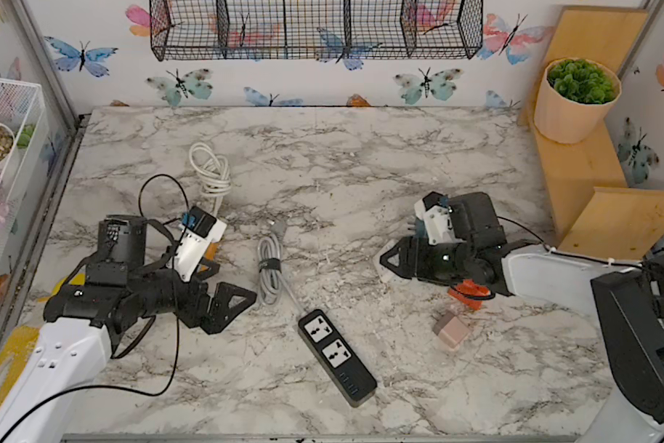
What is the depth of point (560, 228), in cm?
95.1
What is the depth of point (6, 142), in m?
0.712
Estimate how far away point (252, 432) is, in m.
0.826
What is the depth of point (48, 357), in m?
0.515
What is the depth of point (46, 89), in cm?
116.3
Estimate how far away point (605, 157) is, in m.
1.067
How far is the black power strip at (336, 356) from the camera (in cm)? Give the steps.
Real size: about 16.8 cm
Endpoints: (300, 314), (371, 399)
Size in pixels = sqrt((371 - 300)^2 + (399 - 314)^2) = 111 px
Focal length: about 550 px
Distance from the camera = focal length * real size / size in pixels = 550 * 16.8 / 111 = 83.2 cm
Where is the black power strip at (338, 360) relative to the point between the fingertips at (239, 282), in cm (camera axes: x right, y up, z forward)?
14.8, -13.5, 6.3
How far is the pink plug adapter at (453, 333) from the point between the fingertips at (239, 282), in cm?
36.9
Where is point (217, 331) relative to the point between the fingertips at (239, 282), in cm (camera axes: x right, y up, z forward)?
-1.7, -4.4, -9.3
